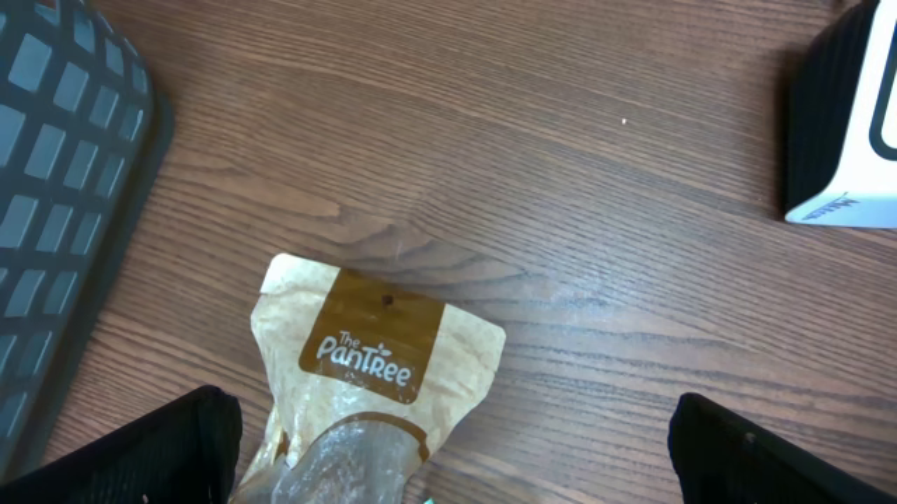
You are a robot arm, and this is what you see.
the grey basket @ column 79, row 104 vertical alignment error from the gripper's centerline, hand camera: Up by 4 centimeters
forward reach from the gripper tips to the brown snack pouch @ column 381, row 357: 13 centimeters
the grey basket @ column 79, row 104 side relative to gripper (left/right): Left
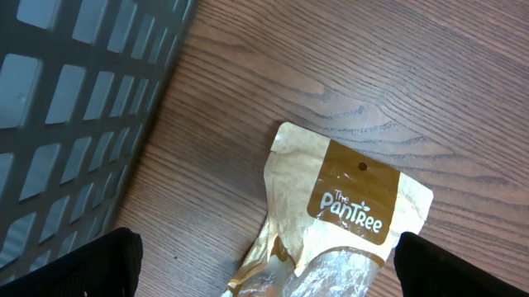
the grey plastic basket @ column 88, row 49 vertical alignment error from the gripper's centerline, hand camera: Up by 6 centimeters
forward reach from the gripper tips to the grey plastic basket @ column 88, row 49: 5 centimeters
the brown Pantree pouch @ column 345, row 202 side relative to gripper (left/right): Right
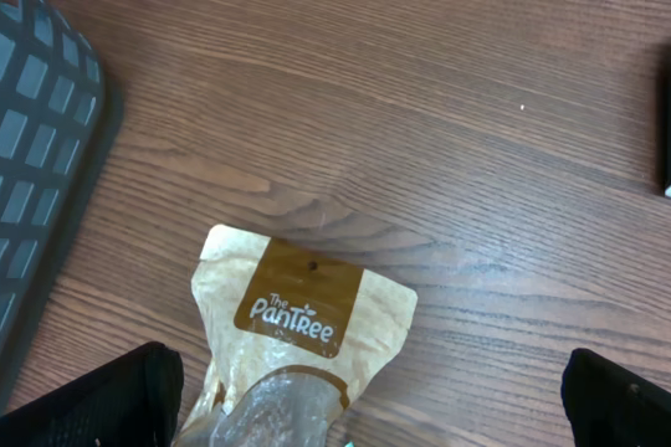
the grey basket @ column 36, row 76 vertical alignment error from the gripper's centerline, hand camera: Up by 5 centimeters
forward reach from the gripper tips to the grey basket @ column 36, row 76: 17 centimeters
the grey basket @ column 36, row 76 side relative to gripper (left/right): Left
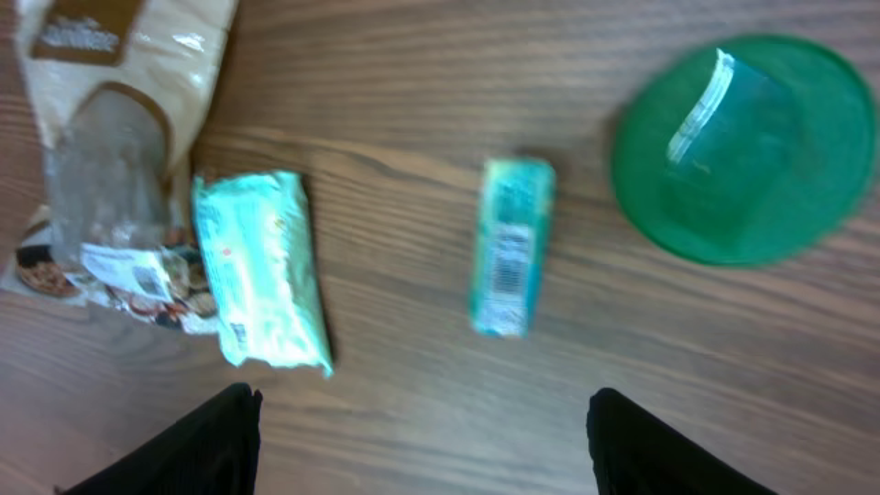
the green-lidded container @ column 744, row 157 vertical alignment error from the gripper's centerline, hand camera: Up by 4 centimeters
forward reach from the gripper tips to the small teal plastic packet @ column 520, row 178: 10 centimeters
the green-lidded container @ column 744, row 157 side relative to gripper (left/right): Right
